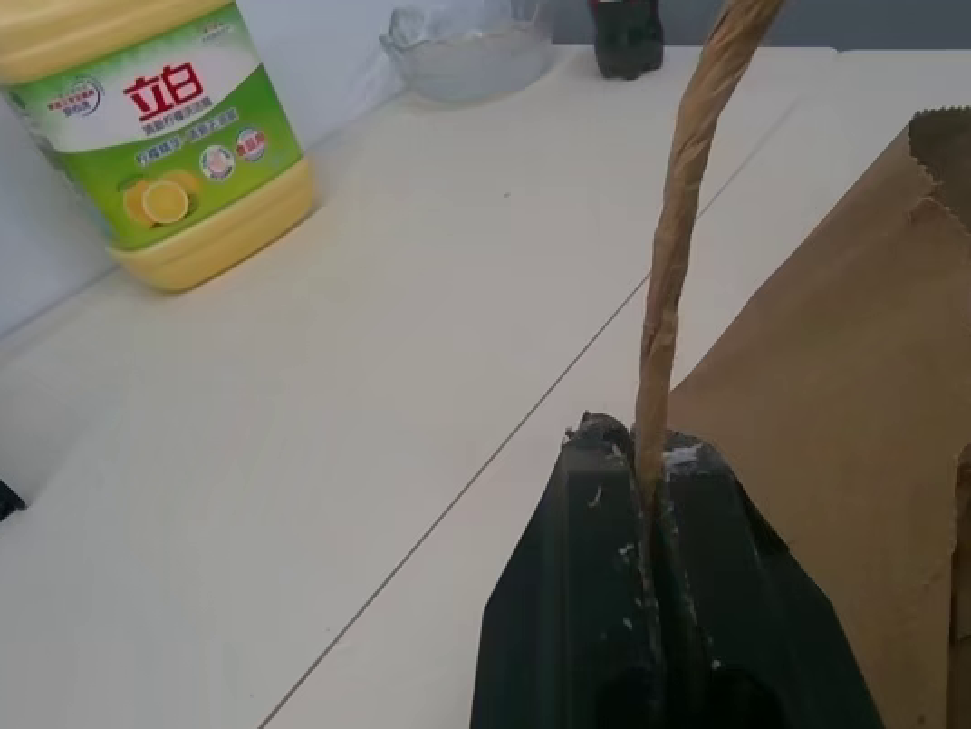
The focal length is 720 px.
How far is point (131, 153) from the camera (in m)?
0.418
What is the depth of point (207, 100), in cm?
43.8
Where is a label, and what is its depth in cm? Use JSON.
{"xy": [167, 127], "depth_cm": 42.6}
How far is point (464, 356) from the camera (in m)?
0.367
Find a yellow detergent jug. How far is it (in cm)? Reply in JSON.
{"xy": [124, 58], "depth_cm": 40.0}
